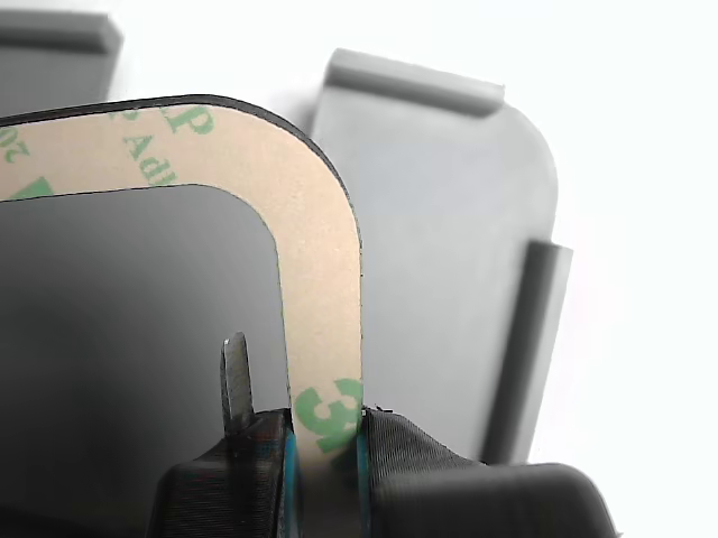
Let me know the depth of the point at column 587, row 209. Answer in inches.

12.4

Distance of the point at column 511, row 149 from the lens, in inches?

10.0

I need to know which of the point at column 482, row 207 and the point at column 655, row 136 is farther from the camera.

point at column 655, row 136

